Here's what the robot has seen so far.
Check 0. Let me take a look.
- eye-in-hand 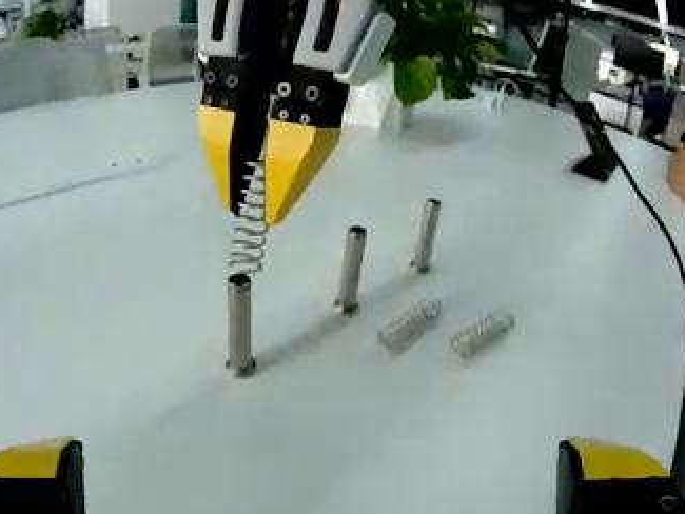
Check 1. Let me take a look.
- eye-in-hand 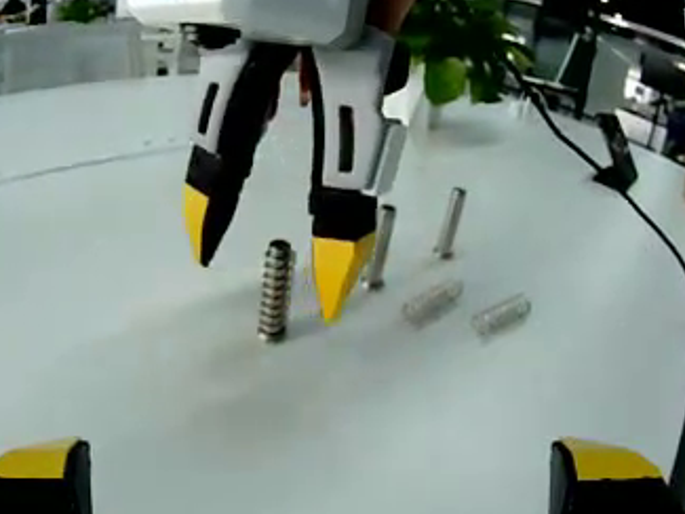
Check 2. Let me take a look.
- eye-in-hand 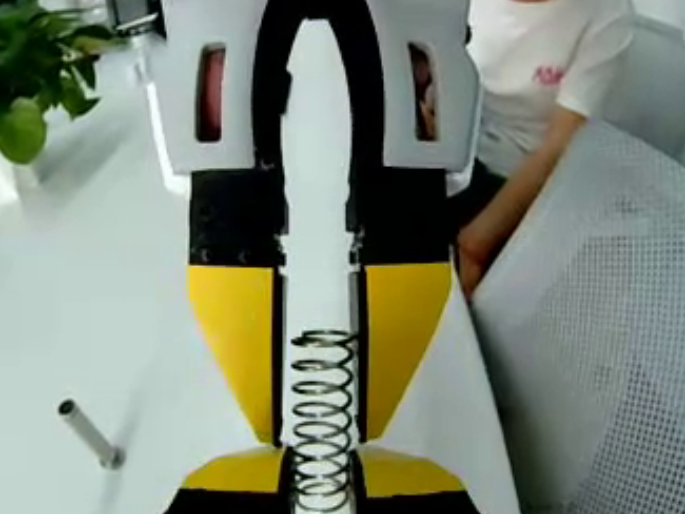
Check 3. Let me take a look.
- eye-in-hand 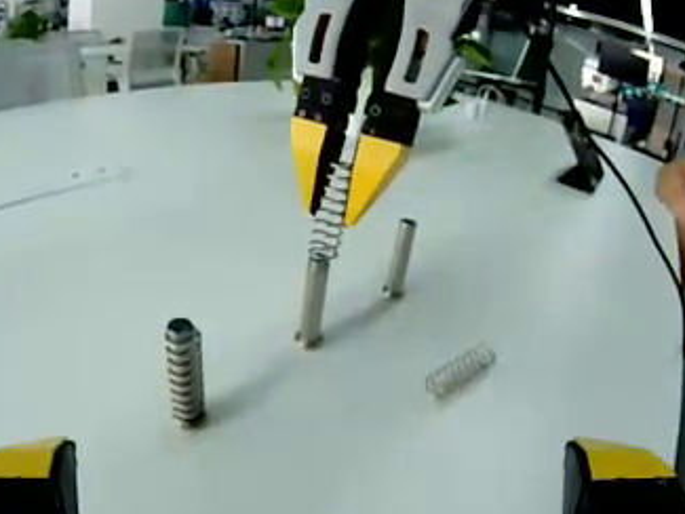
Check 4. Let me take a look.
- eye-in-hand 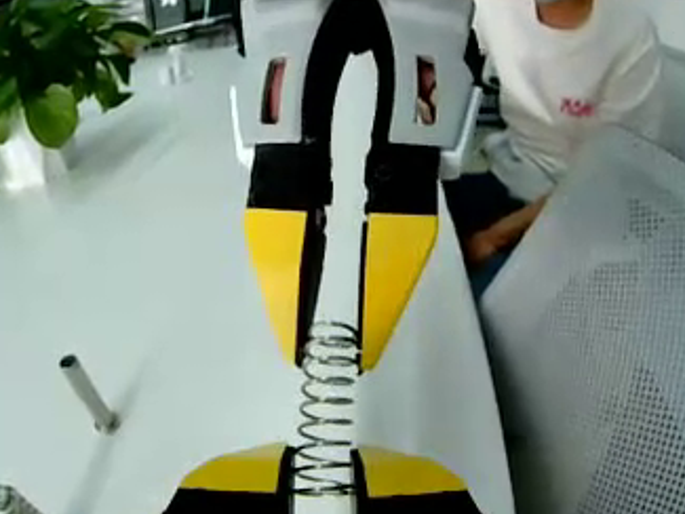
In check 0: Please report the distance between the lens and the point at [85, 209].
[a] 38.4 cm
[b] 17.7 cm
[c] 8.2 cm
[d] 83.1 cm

[a] 38.4 cm

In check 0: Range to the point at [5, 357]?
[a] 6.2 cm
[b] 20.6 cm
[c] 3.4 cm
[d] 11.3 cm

[b] 20.6 cm

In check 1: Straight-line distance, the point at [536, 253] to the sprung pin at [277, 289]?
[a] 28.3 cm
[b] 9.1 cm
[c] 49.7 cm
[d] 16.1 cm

[a] 28.3 cm

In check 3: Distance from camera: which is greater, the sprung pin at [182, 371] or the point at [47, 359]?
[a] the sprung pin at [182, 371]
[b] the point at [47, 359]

[b] the point at [47, 359]

